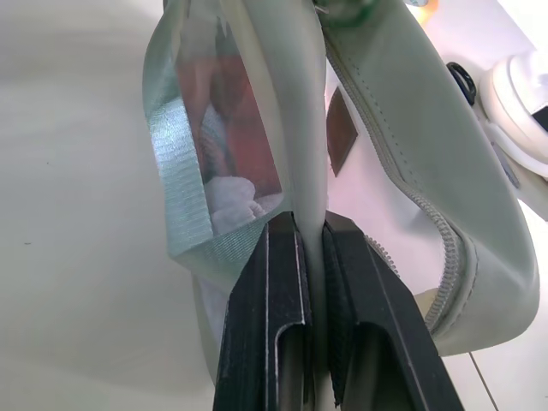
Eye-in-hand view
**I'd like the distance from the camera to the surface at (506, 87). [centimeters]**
35.3

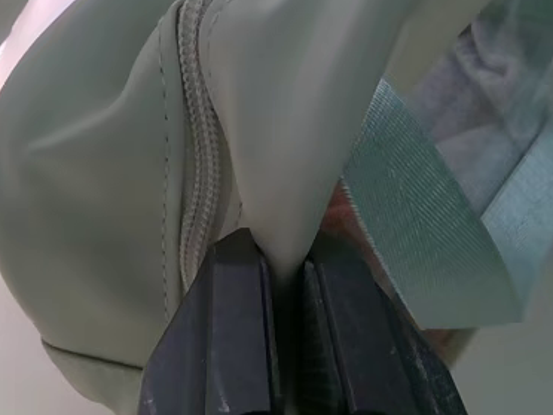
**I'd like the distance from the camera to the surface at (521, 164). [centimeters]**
19.3

